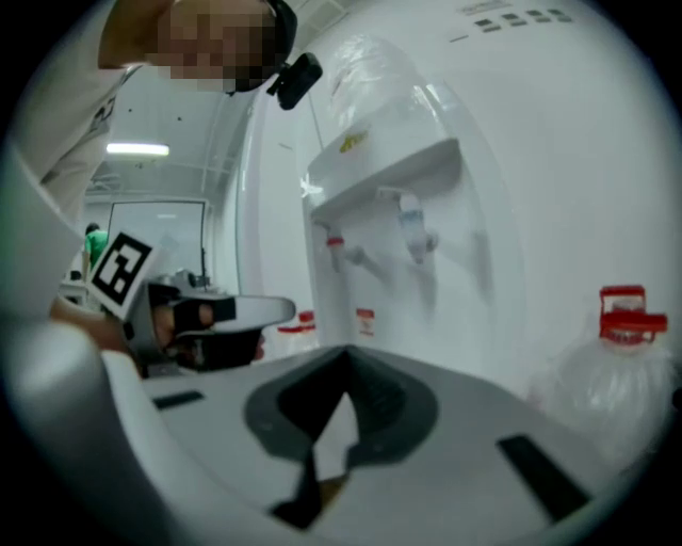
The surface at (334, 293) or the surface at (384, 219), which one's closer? The surface at (384, 219), by the look of it.
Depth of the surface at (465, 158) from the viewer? Approximately 11.3 centimetres.
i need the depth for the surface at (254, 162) 63.8 centimetres.
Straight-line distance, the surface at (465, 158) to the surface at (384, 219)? I get 12.2 centimetres.
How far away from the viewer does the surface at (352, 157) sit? It's about 19.8 centimetres away.
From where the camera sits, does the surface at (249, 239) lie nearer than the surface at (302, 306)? Yep
